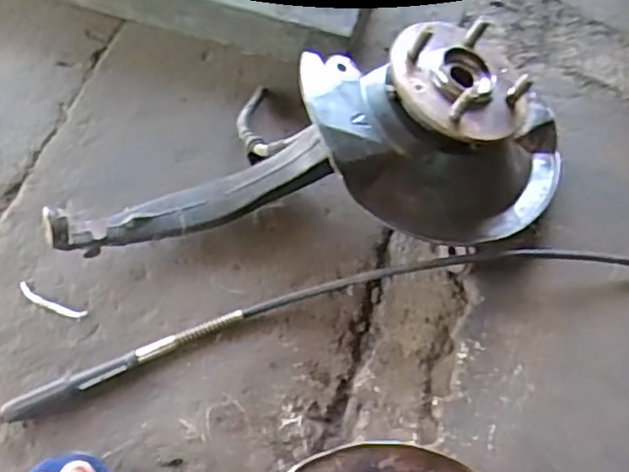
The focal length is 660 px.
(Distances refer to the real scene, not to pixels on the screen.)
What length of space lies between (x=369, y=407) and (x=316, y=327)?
0.09 m

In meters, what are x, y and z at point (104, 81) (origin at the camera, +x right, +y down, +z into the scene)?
(-0.236, -0.174, 0.737)

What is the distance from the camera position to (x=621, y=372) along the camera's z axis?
605 millimetres

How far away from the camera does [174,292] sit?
0.63 metres

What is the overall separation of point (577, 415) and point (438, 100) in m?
0.31

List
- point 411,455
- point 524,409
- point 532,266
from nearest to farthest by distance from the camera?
point 411,455 < point 524,409 < point 532,266

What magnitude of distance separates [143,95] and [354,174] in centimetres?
29.2

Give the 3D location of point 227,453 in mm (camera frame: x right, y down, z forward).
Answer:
(-75, 188, 567)

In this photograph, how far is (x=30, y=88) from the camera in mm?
725

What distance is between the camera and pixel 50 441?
561 mm

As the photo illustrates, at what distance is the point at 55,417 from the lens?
568mm

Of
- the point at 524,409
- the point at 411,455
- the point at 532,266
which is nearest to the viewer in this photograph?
the point at 411,455

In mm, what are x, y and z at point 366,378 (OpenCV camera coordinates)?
(47, 130, 600)

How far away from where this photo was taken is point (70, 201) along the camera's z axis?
2.209 feet

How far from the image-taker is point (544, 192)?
2.140 feet

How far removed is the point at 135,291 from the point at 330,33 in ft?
1.16

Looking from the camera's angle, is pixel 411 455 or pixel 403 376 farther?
pixel 403 376

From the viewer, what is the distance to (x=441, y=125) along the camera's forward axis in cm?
56.5

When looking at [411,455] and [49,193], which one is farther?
[49,193]

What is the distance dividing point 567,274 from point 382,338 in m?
0.20

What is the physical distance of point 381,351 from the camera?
612 millimetres

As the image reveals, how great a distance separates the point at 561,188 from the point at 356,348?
26.8 centimetres
